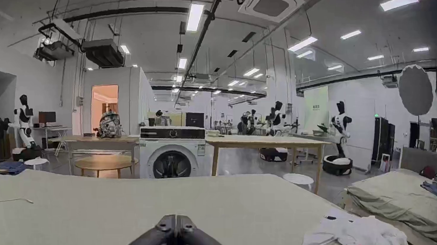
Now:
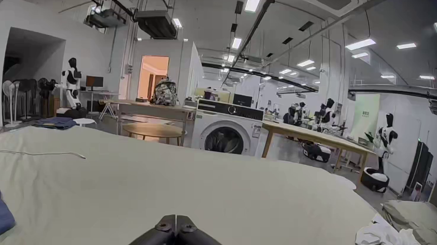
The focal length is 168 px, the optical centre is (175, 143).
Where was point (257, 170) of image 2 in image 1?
[196, 191]
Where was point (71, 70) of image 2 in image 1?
[22, 108]
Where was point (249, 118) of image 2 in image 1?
[192, 138]
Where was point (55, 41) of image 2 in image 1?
[6, 77]
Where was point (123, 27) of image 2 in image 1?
[71, 59]
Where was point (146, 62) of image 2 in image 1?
[97, 92]
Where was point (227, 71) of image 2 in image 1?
[177, 91]
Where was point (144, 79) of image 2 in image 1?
[97, 109]
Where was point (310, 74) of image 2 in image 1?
[258, 81]
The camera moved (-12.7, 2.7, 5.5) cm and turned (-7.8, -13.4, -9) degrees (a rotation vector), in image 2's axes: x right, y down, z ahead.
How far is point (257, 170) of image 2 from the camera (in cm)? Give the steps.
Same point in image 1: (196, 191)
Lens distortion: too large to triangulate
Depth ≈ 71.1 cm
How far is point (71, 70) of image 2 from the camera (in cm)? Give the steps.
Same point in image 1: (22, 108)
Lens distortion: too large to triangulate
Depth ≈ 306.2 cm
